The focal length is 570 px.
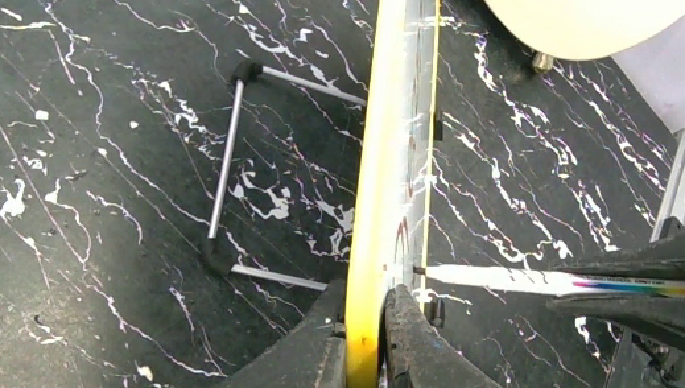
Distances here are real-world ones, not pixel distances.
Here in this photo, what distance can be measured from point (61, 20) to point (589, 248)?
0.481 m

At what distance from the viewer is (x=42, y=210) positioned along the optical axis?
0.307 m

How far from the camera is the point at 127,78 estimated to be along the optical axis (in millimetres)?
362

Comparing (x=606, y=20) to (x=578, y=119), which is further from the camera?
(x=578, y=119)

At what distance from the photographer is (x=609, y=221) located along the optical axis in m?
0.582

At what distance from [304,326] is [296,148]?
0.305 meters

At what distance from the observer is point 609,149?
63.5 cm

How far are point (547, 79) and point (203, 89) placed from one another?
1.290ft

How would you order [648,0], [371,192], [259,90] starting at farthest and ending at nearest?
[648,0] → [259,90] → [371,192]

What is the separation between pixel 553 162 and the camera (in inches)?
22.25

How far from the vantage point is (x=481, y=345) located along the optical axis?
0.427 meters

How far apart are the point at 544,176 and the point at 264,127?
0.294 m

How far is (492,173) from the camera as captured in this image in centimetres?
51.1

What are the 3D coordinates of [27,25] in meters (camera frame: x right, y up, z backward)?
(-0.181, 0.096, -0.342)

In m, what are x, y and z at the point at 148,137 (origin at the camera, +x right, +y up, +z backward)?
(-0.117, 0.033, -0.354)

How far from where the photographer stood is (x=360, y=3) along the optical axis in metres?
0.503

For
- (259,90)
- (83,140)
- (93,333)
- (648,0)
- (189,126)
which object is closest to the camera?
(93,333)

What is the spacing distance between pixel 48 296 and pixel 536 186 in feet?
1.374

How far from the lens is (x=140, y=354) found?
30.4 centimetres

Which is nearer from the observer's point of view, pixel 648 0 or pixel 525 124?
pixel 648 0

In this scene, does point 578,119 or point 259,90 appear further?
point 578,119

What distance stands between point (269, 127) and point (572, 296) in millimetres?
238

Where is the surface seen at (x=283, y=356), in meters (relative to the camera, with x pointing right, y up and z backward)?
(-0.010, -0.027, -0.093)
